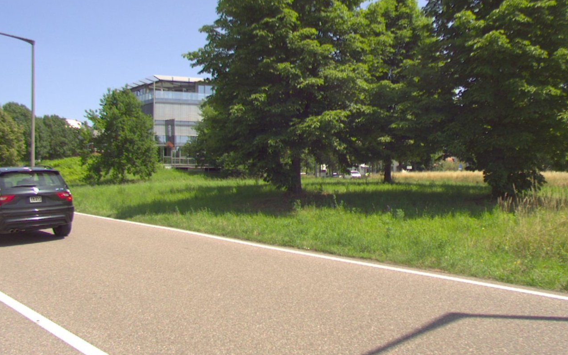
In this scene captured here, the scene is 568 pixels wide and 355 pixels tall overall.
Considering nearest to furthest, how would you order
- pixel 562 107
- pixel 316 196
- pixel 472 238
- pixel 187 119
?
pixel 472 238 < pixel 562 107 < pixel 316 196 < pixel 187 119

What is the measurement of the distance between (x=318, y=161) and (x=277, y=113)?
4482 millimetres

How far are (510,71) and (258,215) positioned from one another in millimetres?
9439

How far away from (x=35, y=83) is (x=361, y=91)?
20.0 m

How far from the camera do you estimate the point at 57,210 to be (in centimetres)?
886

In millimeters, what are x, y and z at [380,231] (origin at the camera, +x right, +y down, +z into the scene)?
(2236, 1204, 10225)

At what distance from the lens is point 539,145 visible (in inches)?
494

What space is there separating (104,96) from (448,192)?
3934 centimetres

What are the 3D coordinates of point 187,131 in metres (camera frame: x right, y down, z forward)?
(-15.07, -7.03, 71.63)

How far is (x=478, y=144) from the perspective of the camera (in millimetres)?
15082

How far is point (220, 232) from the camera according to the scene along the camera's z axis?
36.3 feet

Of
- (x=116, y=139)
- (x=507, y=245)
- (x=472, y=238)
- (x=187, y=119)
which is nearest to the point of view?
(x=507, y=245)

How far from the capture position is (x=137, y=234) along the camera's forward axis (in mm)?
11294

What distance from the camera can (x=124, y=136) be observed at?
44187mm

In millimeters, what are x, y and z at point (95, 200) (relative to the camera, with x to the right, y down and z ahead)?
(-3881, 466, 9565)

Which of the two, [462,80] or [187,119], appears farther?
[187,119]

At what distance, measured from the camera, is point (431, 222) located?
11.0 meters

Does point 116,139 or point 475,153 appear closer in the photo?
point 475,153

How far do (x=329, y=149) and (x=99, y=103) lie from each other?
3649 centimetres

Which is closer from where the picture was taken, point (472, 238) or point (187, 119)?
point (472, 238)

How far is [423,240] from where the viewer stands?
26.5 feet

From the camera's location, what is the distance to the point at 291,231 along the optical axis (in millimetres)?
10391

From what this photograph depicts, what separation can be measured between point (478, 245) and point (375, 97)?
25.5 feet
